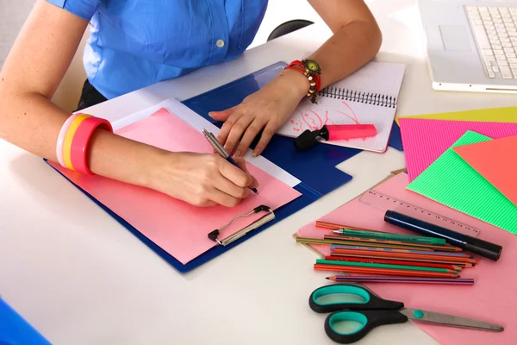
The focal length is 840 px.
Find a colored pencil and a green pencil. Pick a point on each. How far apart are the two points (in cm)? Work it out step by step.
Colored pencil: pixel (400, 280), depth ≈ 97.3 cm
Green pencil: pixel (382, 266), depth ≈ 98.4 cm
Difference across the image ≈ 2.5 cm
Depth difference = 98.4 - 97.3 = 1.1 cm
Distance = √(difference across the image² + depth difference²) = √(2.5² + 1.1²) = 2.7 cm
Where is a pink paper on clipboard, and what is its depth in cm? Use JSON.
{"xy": [173, 212], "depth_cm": 108.3}
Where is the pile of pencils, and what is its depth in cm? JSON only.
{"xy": [391, 257], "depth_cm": 99.4}
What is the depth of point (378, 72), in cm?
141.8
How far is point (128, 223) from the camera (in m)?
1.06
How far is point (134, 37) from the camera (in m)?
1.32
